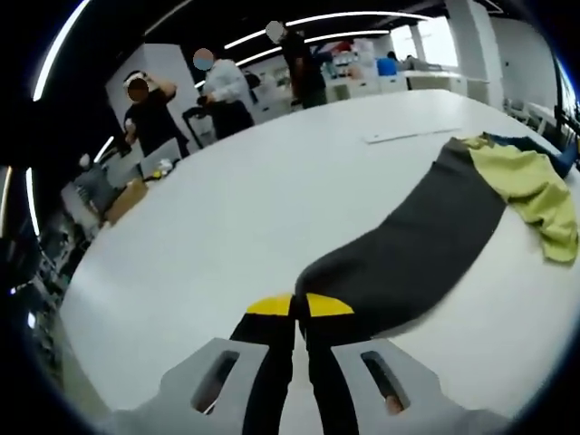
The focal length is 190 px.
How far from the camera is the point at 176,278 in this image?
0.25 m

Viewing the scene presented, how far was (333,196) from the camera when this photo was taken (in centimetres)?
28.3

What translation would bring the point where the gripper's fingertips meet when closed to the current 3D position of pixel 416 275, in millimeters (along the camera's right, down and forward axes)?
(106, 4, 15)

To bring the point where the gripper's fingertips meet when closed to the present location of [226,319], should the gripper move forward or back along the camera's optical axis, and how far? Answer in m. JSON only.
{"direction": "forward", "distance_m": 0.054}

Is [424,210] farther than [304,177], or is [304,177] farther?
[304,177]

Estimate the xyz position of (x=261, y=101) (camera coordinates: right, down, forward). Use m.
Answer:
(-0.432, -1.331, 1.986)

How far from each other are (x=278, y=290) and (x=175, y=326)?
0.509 feet

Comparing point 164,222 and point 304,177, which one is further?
point 164,222

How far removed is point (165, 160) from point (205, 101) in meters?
0.60

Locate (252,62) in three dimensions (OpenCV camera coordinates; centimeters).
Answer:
(-132.6, -443.0, 421.4)

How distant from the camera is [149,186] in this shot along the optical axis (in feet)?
3.12

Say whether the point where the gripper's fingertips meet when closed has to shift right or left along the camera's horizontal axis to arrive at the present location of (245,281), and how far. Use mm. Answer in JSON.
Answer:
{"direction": "left", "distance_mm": 60}

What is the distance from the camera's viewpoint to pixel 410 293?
129mm

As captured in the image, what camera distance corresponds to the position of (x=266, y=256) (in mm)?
235

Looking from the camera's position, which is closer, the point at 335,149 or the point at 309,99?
the point at 335,149

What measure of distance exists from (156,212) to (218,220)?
0.38 metres

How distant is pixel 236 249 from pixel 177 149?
114.4 cm

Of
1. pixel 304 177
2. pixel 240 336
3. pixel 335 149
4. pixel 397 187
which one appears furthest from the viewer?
pixel 335 149

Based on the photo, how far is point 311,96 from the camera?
52.11 inches

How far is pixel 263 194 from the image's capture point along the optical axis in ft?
1.16

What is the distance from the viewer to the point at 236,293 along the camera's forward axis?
0.668ft

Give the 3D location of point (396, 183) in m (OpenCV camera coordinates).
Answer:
(0.148, -0.046, 0.260)

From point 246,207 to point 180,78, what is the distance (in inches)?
132.81

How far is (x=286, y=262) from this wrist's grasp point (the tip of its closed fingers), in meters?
0.09

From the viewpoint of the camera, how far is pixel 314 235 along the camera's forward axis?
0.24 metres

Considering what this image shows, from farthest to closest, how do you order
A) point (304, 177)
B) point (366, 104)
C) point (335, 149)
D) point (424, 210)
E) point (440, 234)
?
point (366, 104) → point (335, 149) → point (304, 177) → point (424, 210) → point (440, 234)

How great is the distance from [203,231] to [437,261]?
0.36m
